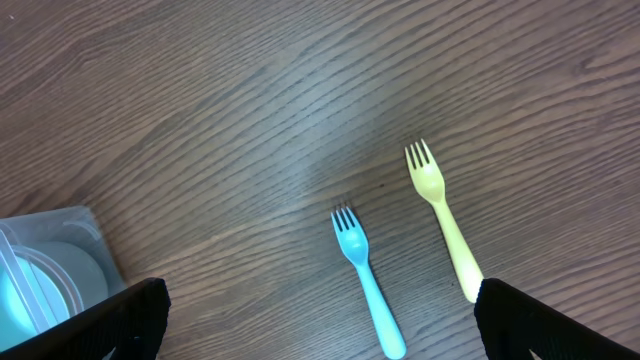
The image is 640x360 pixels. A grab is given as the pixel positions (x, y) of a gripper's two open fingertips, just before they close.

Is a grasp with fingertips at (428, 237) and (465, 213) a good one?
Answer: Yes

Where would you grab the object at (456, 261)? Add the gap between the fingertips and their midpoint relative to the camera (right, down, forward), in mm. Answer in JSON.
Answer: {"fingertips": [[426, 228], [464, 213]], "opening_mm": 36, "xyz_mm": [115, 38, 291]}

